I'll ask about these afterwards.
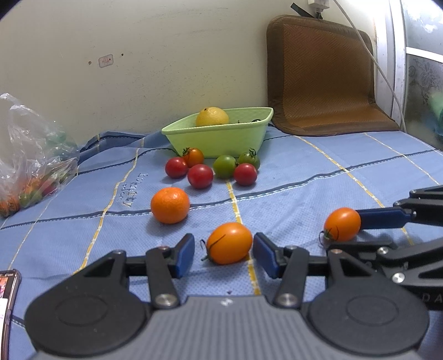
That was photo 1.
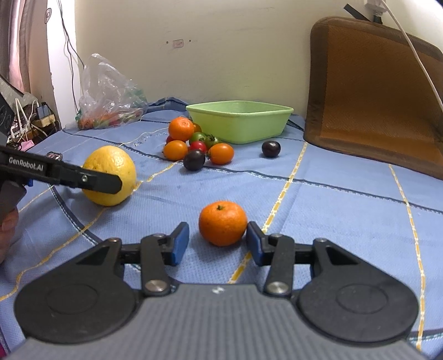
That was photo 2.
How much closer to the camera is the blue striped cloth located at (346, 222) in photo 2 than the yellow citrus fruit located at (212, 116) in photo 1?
19.6 cm
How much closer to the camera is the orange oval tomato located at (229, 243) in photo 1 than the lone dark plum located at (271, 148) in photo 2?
14.3 cm
